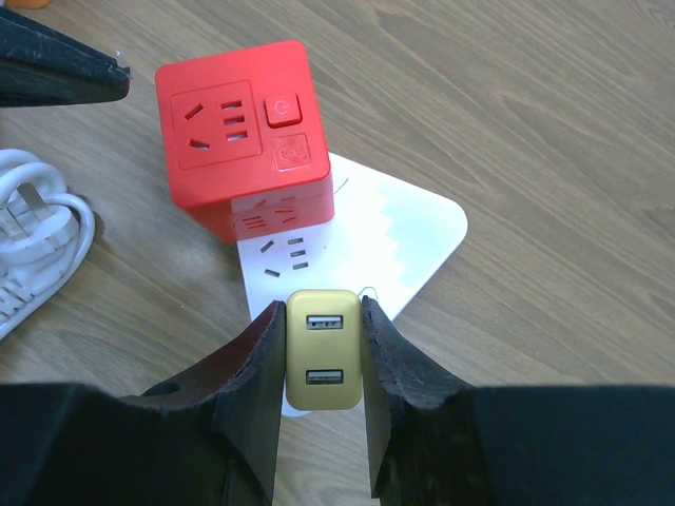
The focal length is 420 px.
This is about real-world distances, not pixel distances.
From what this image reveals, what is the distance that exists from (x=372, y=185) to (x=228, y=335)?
0.110m

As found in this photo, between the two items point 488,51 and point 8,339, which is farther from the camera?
point 488,51

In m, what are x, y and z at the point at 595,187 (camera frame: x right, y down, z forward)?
(0.185, -0.050, 0.298)

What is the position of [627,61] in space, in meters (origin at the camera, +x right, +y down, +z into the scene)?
(0.233, -0.158, 0.334)

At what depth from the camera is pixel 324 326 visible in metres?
0.138

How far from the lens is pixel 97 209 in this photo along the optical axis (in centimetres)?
22.3

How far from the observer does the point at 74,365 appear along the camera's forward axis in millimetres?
204

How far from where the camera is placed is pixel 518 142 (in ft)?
0.958

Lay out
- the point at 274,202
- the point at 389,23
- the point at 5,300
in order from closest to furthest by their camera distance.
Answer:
1. the point at 274,202
2. the point at 5,300
3. the point at 389,23

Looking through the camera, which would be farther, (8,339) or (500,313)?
(500,313)

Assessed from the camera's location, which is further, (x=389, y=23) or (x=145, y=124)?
(x=389, y=23)

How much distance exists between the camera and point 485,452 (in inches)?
1.21

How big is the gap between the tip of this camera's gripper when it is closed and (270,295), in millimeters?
62

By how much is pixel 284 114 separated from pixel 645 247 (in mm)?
283

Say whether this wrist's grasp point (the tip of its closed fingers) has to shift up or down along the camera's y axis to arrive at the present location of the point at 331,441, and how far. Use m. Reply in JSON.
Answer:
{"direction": "down", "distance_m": 0.080}

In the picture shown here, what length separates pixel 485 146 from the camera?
285 millimetres

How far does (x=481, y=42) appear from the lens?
0.306 metres

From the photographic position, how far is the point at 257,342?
0.103 meters

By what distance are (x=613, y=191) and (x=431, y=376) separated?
11.59 inches

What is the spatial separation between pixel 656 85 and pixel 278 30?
0.304m

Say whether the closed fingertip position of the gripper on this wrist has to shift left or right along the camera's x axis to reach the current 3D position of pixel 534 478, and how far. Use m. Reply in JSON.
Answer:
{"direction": "right", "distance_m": 0.019}

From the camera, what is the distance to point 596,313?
274mm

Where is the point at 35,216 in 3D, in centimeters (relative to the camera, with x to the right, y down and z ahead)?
(-13.8, -1.8, 18.7)

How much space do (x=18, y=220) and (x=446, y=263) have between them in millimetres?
223

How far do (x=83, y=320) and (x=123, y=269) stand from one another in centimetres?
3.2

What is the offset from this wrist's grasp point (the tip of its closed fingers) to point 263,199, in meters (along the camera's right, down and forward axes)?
(-0.024, -0.040, 0.008)

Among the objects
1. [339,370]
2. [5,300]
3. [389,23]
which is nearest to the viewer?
[339,370]
